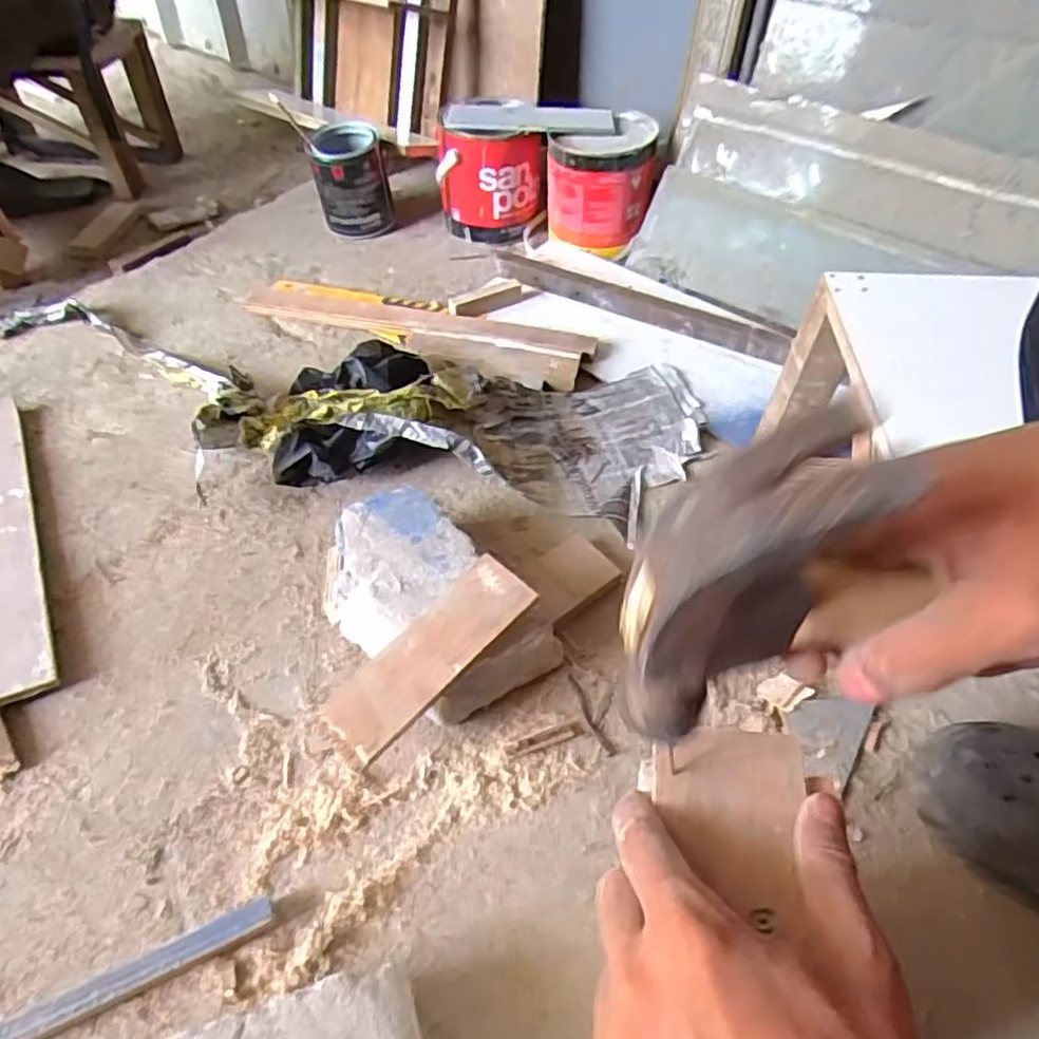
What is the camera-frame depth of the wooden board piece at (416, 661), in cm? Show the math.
Opposite edges: (337, 741), (514, 573)
True size across the line of sight ~ 18.4 cm
Size in pixels = sqrt((514 - 337)**2 + (741 - 573)**2) = 244 px
Focal length ~ 710 px
Depth = focal length * true size / size in pixels = 710 * 18.4 / 244 = 53.5 cm
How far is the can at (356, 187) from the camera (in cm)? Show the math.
Opposite edges: (340, 122), (364, 239)
True size across the line of sight ~ 17.6 cm
Size in pixels = sqrt((364 - 340)**2 + (239 - 122)**2) = 119 px
Depth = focal length * true size / size in pixels = 710 * 17.6 / 119 = 105.0 cm
